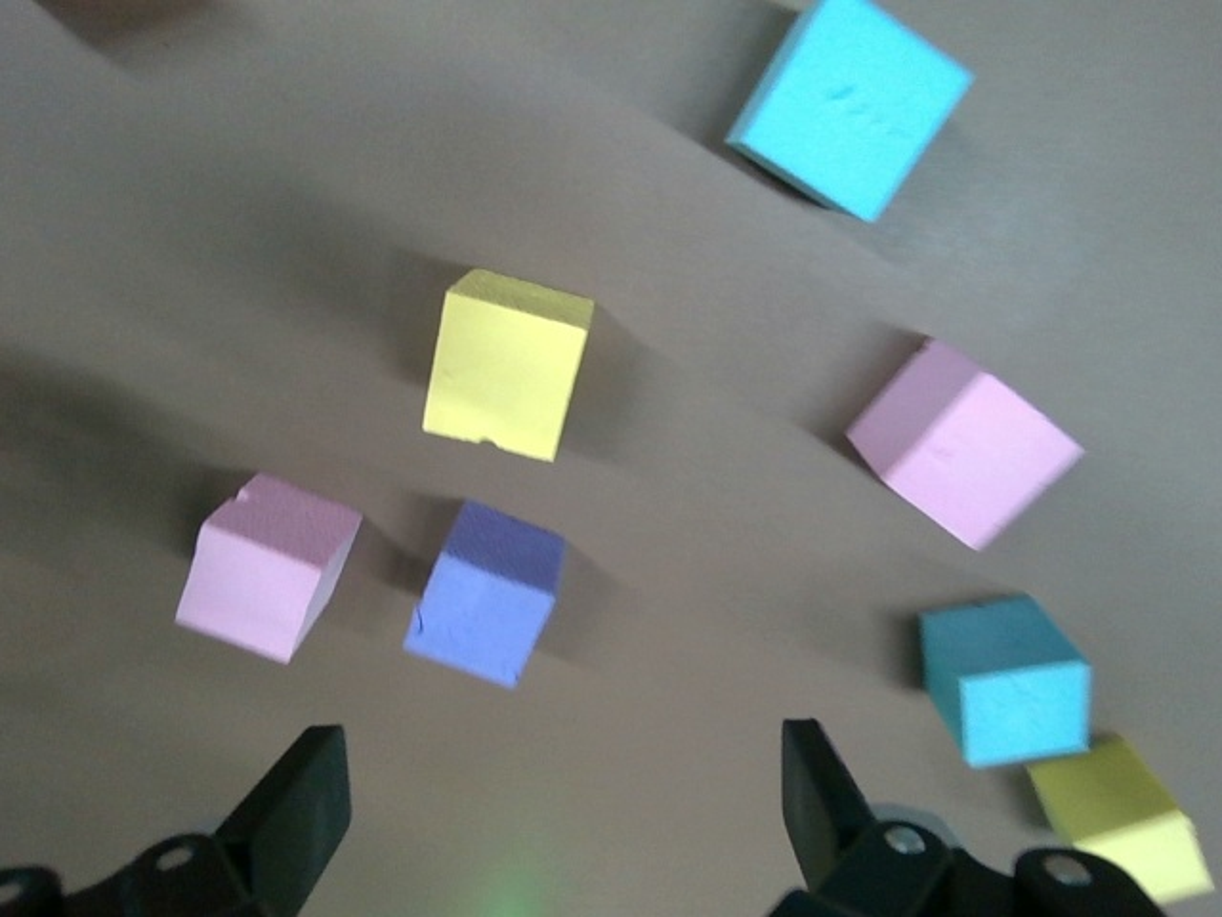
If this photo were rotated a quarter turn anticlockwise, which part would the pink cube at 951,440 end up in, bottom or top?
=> top
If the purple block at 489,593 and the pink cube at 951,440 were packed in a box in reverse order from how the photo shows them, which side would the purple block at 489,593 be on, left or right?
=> right
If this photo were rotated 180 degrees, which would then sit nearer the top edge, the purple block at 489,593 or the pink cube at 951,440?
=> the purple block
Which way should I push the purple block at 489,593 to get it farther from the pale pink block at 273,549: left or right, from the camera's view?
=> right
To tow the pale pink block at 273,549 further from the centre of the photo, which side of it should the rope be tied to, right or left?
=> left
